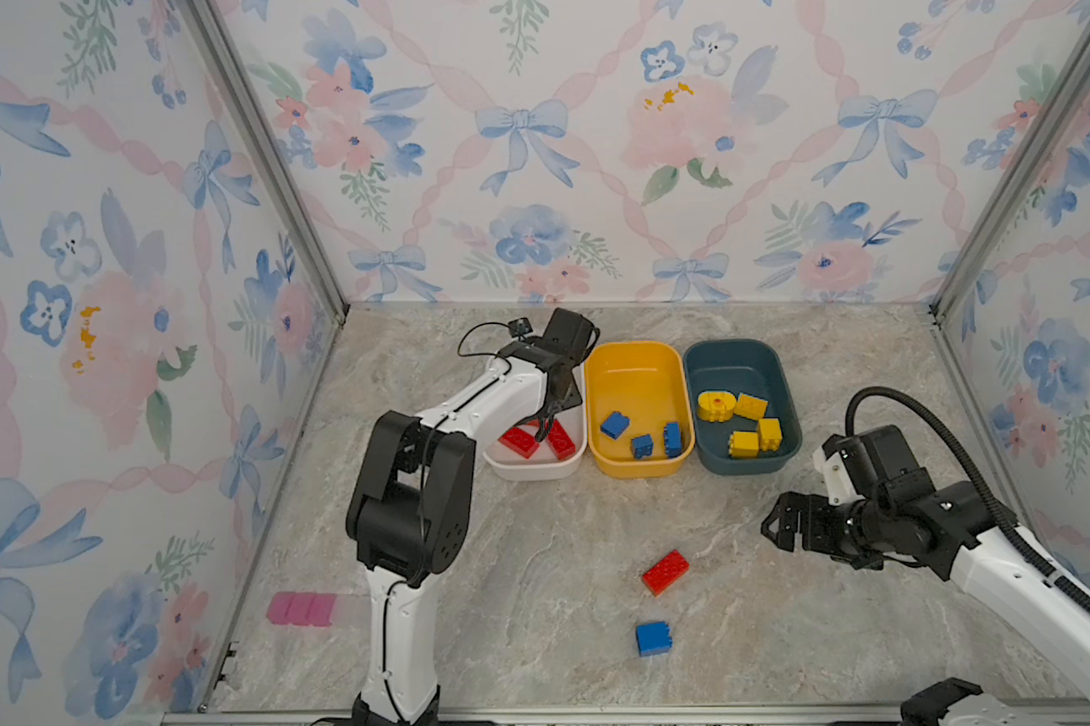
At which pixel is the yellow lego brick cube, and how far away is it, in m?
(742, 443), 1.010 m
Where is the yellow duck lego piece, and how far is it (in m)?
(714, 405), 1.045 m
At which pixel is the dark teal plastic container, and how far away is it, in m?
(757, 368), 1.109 m
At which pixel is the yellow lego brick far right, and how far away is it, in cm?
(770, 429), 102.0 cm
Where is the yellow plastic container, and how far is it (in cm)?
(639, 409), 106.7 cm
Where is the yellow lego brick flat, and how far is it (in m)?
(754, 407), 1.059 m
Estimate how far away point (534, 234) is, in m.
1.149
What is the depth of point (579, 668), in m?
0.825
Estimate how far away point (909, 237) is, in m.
1.147
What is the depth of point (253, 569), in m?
0.951
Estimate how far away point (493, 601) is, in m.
0.877
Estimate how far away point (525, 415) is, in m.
0.702
